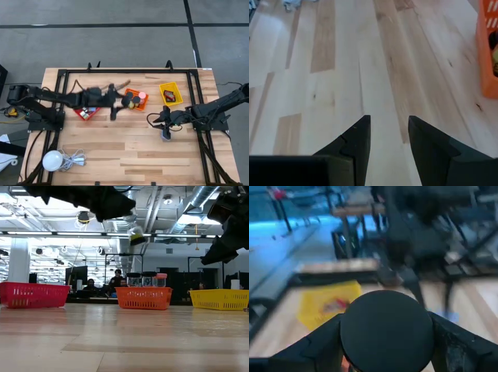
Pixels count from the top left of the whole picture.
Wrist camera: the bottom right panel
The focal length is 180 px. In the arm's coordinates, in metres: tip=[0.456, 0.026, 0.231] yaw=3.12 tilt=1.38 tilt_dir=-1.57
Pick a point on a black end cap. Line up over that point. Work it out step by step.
Black end cap: pixel (357, 335)
Going straight down, the gripper lands at: (386, 321)
Offset right in the picture: about -0.015 m
Offset up in the picture: about -0.021 m
Picture right, in the arm's axes = (cos(yaw), sin(yaw)) = (cos(3.12), sin(3.12)) = (-1.000, 0.022)
Picture up, in the arm's axes = (-sin(yaw), cos(yaw)) = (-0.022, -1.000)
Move = offset right * picture right + offset up * picture up = -0.015 * (-1.000, 0.022) + (-0.021) * (-0.022, -1.000) = (0.015, 0.021) m
Goal = tip + move = (0.456, 0.026) + (0.015, 0.021) = (0.471, 0.047) m
Distance to move = sqrt(0.015^2 + 0.021^2) = 0.026 m
Lined up before moving (within 0.02 m)? 0.026 >= 0.02, so no
